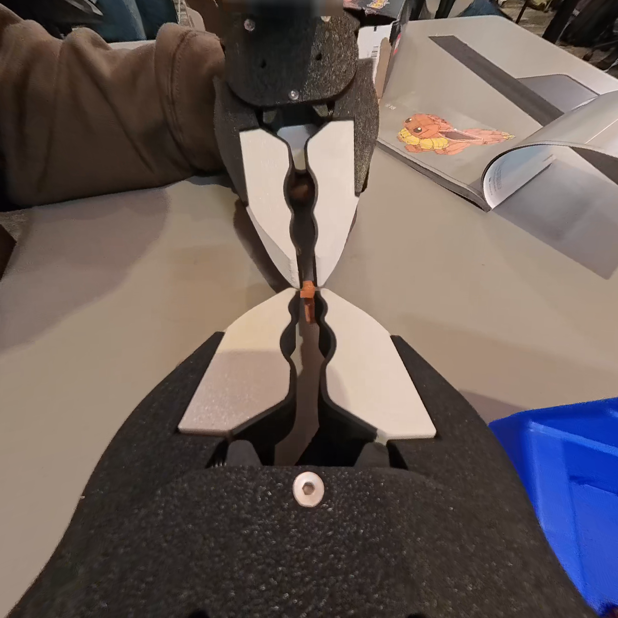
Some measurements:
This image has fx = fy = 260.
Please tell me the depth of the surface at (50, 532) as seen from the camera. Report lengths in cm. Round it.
13 centimeters
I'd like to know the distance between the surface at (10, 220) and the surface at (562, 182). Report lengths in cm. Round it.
53 centimeters
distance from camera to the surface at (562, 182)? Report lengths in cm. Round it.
26 centimeters
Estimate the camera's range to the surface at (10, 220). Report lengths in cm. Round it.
24 centimeters
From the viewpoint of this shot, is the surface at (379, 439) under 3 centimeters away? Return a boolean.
False
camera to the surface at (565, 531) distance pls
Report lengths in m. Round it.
0.09 meters
